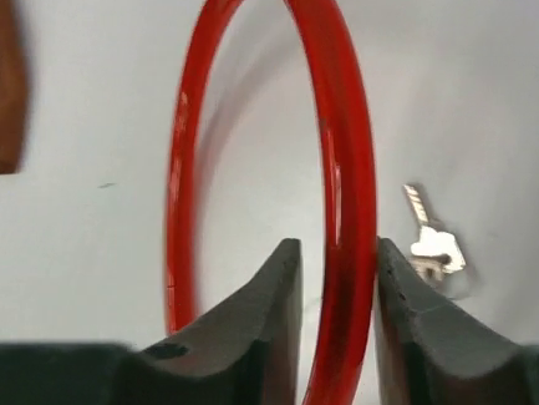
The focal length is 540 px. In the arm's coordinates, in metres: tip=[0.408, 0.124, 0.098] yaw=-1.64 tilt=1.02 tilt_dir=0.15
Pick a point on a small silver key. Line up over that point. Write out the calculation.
Small silver key: at (435, 243)
Where the gripper would land: (409, 244)
Offset right in the image ≈ 0.011 m
Offset up in the image ≈ 0.001 m
Image right, in the arm's axes = (cos(yaw), sin(yaw)) = (cos(-1.64), sin(-1.64)) = (-0.069, -0.998)
Image up, in the arm's axes = (-sin(yaw), cos(yaw)) = (0.998, -0.069)
Move = offset right × image right + offset up × image up = 0.011 × (-0.069, -0.998) + 0.001 × (0.998, -0.069) = (0.000, -0.011) m
Goal = tip + move = (0.408, 0.124) + (0.000, -0.011) = (0.408, 0.113) m
Distance to move = √(0.000² + (-0.011)²) = 0.011 m
Already lined up (within 0.02 m)? 0.011 < 0.02, so yes
